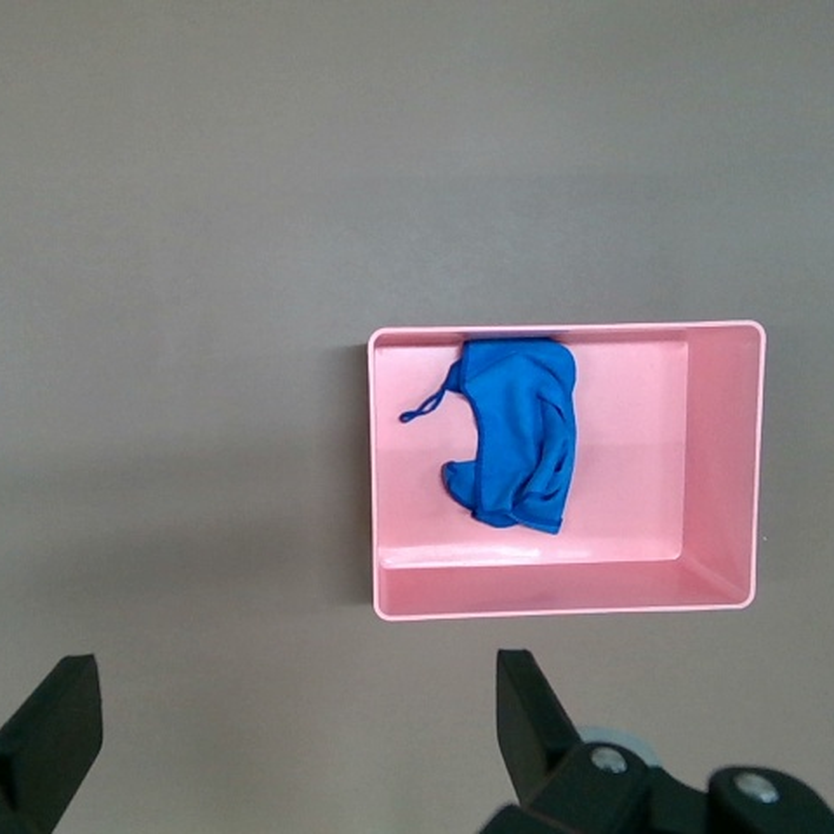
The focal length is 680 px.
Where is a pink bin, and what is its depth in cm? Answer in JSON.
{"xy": [721, 452], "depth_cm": 60.8}
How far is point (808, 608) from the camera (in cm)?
67.2
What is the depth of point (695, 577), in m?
0.634
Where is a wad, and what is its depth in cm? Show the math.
Location: (516, 433)
Endpoints: (488, 339), (488, 523)
Size in pixels = 523 - 339 = 184 px
Real size: about 17.4 cm
Distance = focal length * real size / size in pixels = 680 * 17.4 / 184 = 64.3 cm
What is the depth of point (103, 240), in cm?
62.0
